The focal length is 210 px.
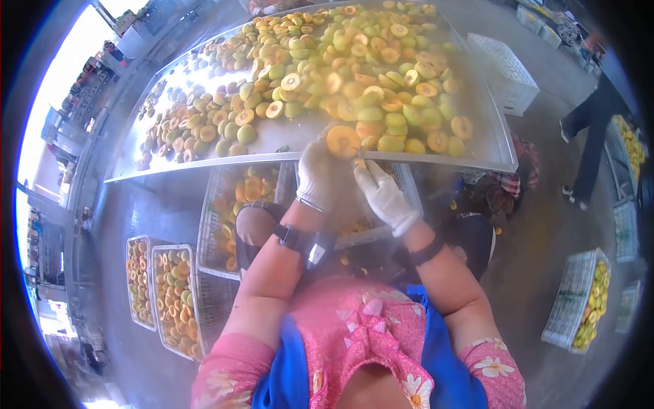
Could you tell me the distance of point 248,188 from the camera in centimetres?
69.2

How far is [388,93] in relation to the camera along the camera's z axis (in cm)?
47.7

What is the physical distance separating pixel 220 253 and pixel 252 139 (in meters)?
0.48

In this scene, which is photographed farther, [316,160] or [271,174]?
[271,174]

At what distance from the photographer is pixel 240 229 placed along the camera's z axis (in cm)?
42.5

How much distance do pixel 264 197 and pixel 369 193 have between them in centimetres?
48.8

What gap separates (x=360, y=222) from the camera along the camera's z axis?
26.98 inches

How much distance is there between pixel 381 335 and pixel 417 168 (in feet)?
1.66

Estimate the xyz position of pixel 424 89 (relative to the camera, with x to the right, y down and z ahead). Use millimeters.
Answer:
(260, -352, 500)

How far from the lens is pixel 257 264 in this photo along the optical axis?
321mm

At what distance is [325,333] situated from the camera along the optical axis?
0.699 ft

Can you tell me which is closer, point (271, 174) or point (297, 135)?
point (297, 135)

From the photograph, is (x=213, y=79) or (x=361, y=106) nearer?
(x=361, y=106)

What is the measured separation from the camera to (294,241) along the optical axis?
1.135ft

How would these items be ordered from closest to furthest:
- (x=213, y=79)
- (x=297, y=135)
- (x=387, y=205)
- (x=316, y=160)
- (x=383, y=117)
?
(x=387, y=205), (x=316, y=160), (x=383, y=117), (x=297, y=135), (x=213, y=79)

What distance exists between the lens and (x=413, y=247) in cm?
34.8

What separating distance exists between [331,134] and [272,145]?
25.3cm

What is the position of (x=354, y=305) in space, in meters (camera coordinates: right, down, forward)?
(0.026, 0.138, 0.276)

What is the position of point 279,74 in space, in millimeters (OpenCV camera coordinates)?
(-195, -465, 590)

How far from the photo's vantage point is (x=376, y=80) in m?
0.51

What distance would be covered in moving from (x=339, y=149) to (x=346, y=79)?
313mm

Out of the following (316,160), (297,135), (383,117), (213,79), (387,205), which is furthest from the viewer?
(213,79)

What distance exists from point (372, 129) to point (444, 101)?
0.24 metres
